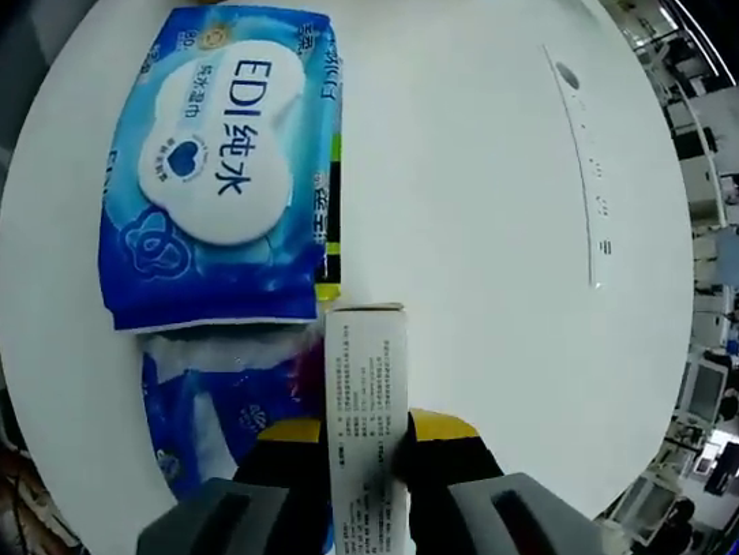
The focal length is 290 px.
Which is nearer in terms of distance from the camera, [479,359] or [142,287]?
[142,287]

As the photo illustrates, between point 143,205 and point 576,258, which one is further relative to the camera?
point 576,258

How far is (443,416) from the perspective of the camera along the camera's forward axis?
0.301ft

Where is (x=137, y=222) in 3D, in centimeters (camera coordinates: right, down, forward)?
(-9.9, -2.4, 9.1)

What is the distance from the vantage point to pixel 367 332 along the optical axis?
0.303 ft

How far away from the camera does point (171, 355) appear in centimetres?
10.1

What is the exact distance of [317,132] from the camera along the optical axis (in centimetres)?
11.6

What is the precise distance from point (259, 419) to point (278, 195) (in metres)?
0.091

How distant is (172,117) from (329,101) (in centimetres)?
7.5

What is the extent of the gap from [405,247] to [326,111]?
0.287 feet

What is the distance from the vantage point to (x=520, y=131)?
0.191 meters

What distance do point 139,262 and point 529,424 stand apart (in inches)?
11.25

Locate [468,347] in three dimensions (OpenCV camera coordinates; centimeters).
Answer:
(6.5, 4.5, 17.6)

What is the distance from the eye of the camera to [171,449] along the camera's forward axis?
0.089 m

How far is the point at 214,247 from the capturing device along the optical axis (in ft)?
0.345

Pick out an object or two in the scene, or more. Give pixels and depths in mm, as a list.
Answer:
- wipes pack (222, 169): 103 mm
- smaller blue packet (222, 408): 94 mm
- small white printed carton (366, 415): 86 mm
- thin pale strip (581, 169): 210 mm

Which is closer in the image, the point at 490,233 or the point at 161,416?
the point at 161,416

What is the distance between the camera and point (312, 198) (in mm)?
116
